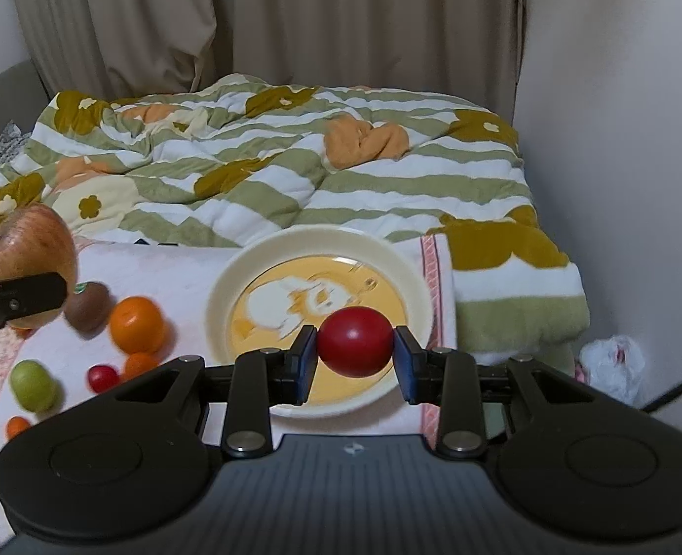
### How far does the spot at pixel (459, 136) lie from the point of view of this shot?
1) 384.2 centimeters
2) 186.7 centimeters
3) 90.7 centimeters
3) 90.7 centimeters

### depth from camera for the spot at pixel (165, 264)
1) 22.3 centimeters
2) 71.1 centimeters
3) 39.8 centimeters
3) 39.8 centimeters

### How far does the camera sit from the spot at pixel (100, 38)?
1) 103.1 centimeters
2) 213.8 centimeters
1) 103.1 centimeters

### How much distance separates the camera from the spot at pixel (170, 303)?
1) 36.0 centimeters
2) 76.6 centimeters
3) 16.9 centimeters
1) 36.0 centimeters

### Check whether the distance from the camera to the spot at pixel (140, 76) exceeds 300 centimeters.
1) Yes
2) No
2) No

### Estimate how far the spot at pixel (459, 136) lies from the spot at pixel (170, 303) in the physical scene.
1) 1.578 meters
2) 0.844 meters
2) 0.844 meters

